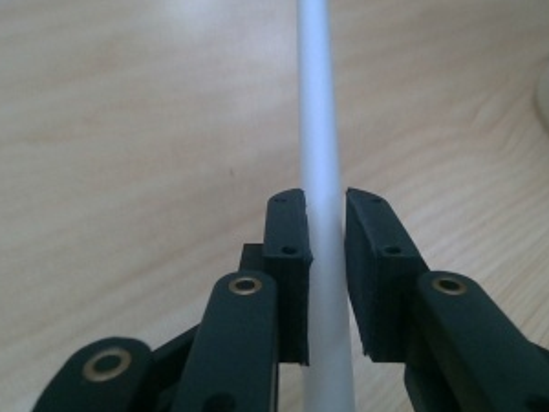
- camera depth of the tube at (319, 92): 132 millimeters.
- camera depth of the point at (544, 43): 292 millimeters.
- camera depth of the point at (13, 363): 146 millimeters.
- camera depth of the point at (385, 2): 314 millimeters.
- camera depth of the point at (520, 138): 229 millimeters.
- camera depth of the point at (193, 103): 230 millimeters.
